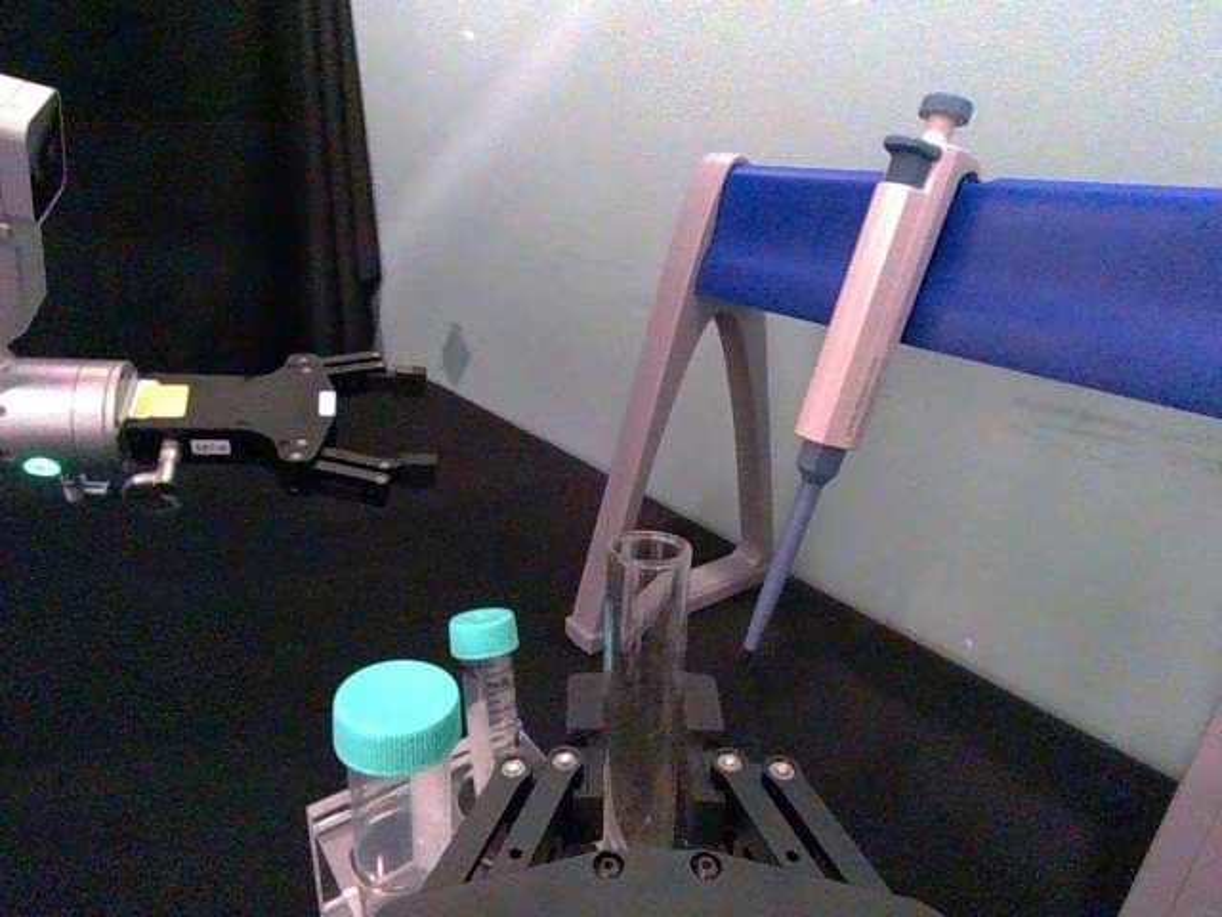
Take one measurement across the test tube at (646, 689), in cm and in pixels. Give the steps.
Actual span ≈ 1.4 cm
Edges: (607, 688), (682, 691)
Span in pixels = √((682 − 607)² + (691 − 688)²) = 75 px
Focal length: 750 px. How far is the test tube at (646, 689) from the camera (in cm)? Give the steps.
Distance from the camera = focal length × actual span / span in pixels = 750 × 1.4 / 75 = 14.0 cm
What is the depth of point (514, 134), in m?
0.706
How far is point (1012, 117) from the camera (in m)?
0.371
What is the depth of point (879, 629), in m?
0.474
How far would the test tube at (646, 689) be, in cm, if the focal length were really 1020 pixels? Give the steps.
Distance from the camera = focal length × actual span / span in pixels = 1020 × 1.4 / 75 = 19.0 cm
